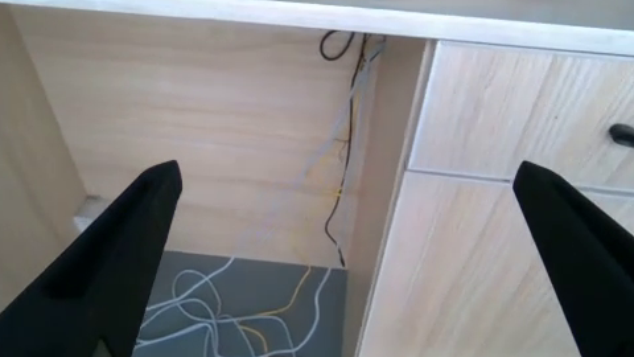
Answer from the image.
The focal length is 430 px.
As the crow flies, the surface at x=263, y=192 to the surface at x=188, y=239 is 31.5cm.
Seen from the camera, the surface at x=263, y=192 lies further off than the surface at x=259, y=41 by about 25.4cm.
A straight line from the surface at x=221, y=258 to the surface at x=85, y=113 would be 53.3cm long.
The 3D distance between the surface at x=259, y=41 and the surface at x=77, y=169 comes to 62.3cm.
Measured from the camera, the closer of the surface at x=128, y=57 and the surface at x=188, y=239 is the surface at x=128, y=57.
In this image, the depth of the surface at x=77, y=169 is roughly 113.8cm.
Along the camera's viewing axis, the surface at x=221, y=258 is 128.6cm out.
